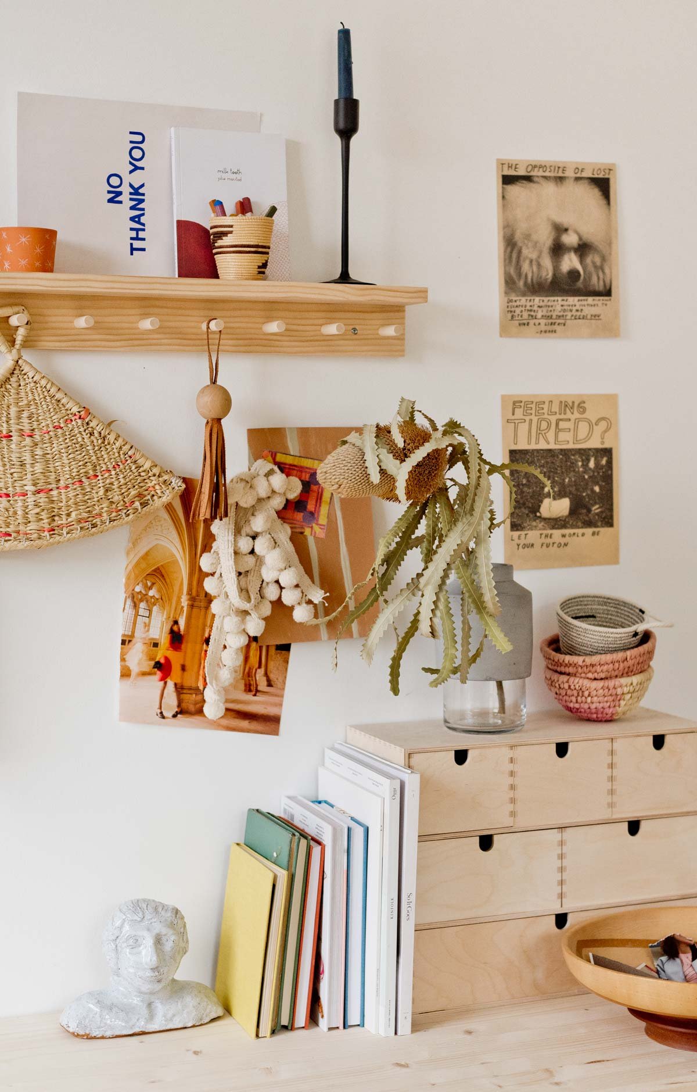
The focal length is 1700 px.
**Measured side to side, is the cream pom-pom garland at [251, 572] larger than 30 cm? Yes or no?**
no

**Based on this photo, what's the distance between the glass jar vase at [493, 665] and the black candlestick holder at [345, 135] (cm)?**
~70.5 cm

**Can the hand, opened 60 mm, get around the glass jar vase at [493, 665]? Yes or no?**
no

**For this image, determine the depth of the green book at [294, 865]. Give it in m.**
It's 2.076 m away.

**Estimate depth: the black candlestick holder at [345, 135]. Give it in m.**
Roughly 2.177 m from the viewpoint.

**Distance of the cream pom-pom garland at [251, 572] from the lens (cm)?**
The depth is 216.6 cm.

